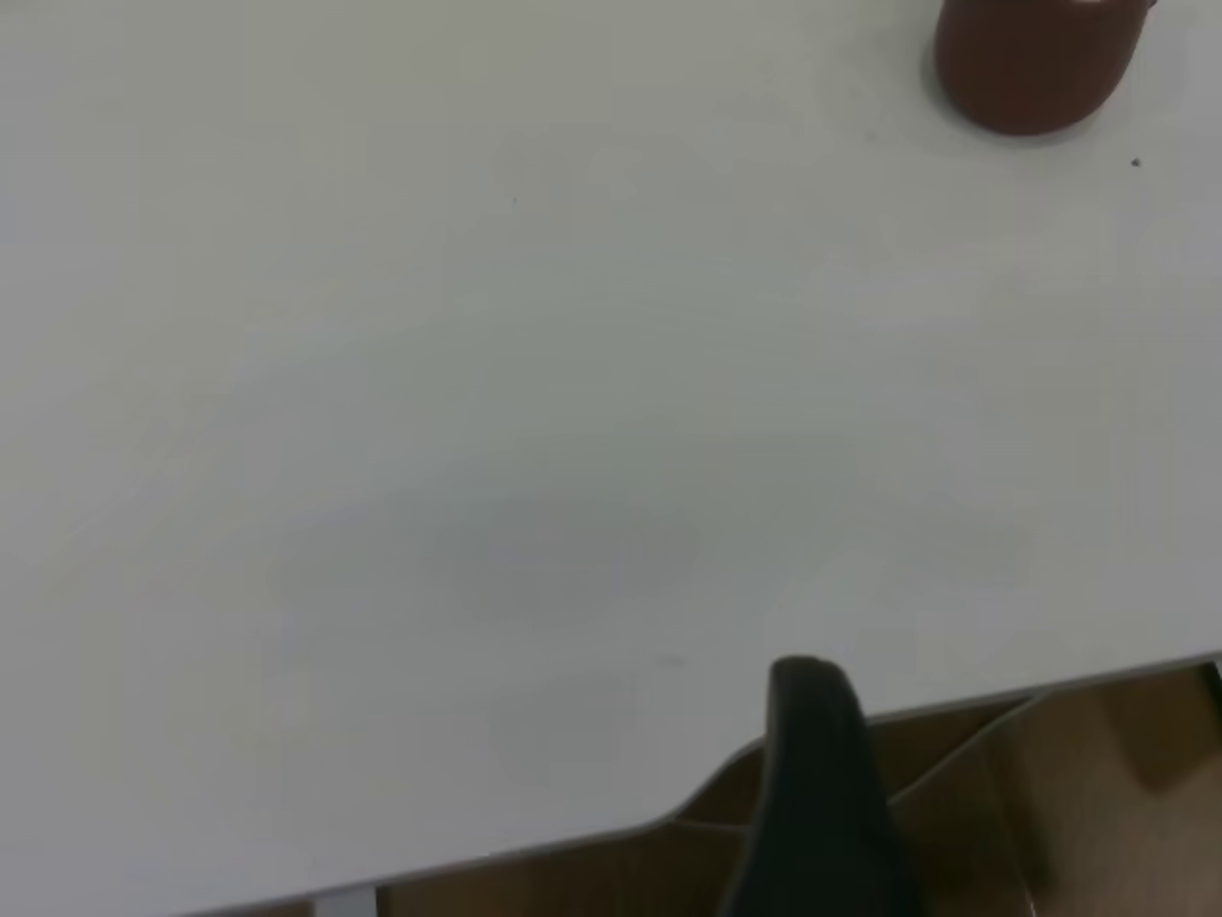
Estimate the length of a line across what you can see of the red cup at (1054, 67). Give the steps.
Physical span ≈ 8.7 cm
Edges: (936, 67), (1127, 67)
Apparent span = 1127 - 936 = 191 px
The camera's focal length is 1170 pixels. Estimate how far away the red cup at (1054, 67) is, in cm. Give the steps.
Distance from the camera = focal length · physical span / apparent span = 1170 · 8.7 / 191 = 53.3 cm
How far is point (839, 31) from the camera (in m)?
0.621
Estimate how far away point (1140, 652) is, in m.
0.473
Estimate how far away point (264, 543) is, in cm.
49.0
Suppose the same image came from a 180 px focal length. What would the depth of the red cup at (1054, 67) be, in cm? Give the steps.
Distance from the camera = focal length · physical span / apparent span = 180 · 8.7 / 191 = 8.2 cm
